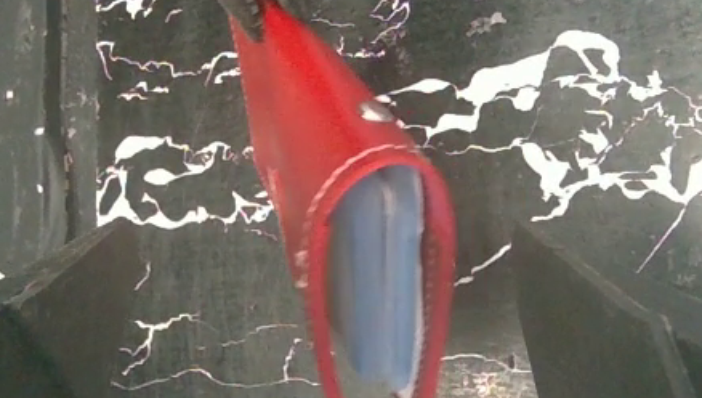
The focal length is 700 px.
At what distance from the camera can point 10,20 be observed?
339mm

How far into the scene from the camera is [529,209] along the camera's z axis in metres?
0.223

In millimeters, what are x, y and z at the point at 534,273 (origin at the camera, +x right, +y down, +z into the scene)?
(35, 14, 135)

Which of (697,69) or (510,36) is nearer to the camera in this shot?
(697,69)

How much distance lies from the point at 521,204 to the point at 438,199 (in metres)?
0.106

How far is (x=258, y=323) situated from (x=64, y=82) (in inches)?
6.03

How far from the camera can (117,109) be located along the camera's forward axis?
29.9 cm

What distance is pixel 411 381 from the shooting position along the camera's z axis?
147 mm

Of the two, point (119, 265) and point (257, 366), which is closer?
point (119, 265)

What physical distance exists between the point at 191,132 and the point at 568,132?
147mm

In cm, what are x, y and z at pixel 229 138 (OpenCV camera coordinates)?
(-4.8, -2.4, 27.3)

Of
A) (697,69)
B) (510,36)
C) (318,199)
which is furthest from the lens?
(510,36)

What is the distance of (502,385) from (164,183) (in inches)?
6.04

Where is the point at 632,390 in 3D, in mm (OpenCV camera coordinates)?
(37, 25, 93)

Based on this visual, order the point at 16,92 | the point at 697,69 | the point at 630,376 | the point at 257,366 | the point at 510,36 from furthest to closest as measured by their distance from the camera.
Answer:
the point at 16,92 > the point at 257,366 > the point at 510,36 > the point at 697,69 > the point at 630,376

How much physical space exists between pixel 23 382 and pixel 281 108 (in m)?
0.073

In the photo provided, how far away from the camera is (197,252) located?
0.906 feet

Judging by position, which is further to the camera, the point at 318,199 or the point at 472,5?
the point at 472,5

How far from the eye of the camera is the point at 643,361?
3.54 inches

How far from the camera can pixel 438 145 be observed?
236mm

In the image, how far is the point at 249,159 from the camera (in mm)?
269

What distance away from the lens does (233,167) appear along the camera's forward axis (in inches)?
10.67
